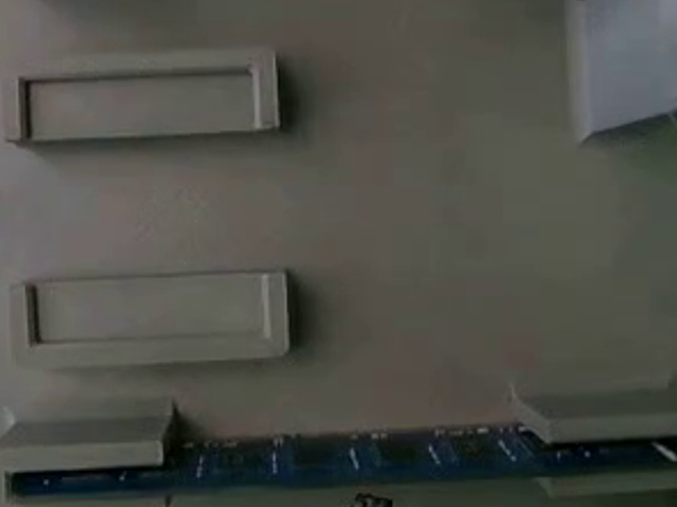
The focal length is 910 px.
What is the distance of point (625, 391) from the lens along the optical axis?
208mm

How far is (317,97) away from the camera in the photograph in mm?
200

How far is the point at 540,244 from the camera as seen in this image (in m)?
0.206

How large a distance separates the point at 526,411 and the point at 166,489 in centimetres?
7.7

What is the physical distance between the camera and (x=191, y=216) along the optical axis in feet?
0.649

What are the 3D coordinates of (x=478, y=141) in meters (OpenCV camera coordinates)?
(0.031, -0.025, 0.204)

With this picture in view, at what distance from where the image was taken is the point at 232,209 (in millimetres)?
199

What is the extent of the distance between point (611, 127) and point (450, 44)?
0.039 metres

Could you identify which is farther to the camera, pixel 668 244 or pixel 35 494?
pixel 668 244

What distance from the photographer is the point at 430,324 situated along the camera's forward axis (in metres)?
0.204

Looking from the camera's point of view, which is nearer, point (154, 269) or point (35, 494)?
point (35, 494)

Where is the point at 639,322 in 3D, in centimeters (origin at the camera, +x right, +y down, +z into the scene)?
(6.7, 1.5, 20.9)

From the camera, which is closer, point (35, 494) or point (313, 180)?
point (35, 494)

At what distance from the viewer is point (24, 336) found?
0.185 m

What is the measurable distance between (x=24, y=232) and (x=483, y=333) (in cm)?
10.3

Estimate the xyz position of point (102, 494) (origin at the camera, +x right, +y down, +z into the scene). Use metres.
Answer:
(-0.046, 0.046, 0.175)

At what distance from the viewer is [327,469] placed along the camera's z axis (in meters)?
0.184

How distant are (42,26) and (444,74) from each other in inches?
3.52

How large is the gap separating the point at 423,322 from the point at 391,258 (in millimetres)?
16

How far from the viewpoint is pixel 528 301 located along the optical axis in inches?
8.12

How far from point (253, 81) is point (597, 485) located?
106 mm
